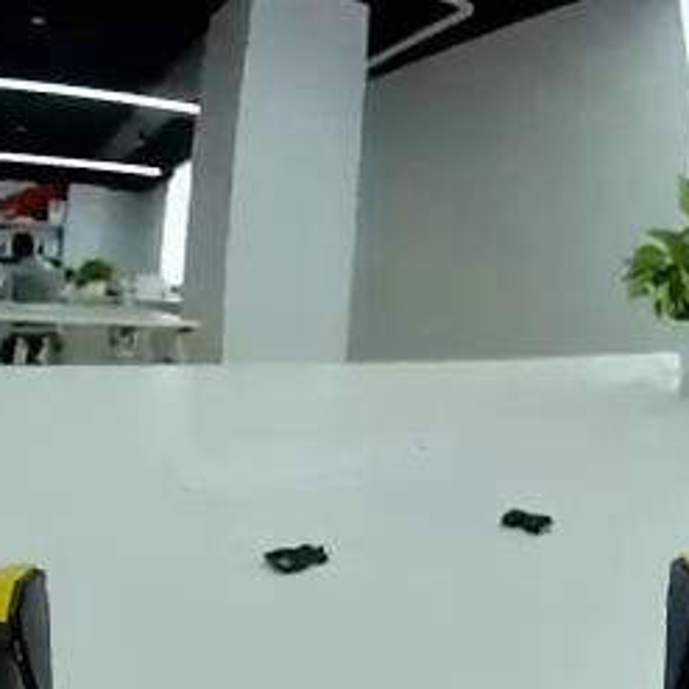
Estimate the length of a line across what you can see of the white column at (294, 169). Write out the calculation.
Actual span ≈ 87.1 cm
Opposite edges: (192, 163), (357, 174)
Span in the image = √((357 − 192)² + (174 − 163)²) = 165 px
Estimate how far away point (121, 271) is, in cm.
505.0
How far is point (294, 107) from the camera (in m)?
2.827
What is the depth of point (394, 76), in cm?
389.4
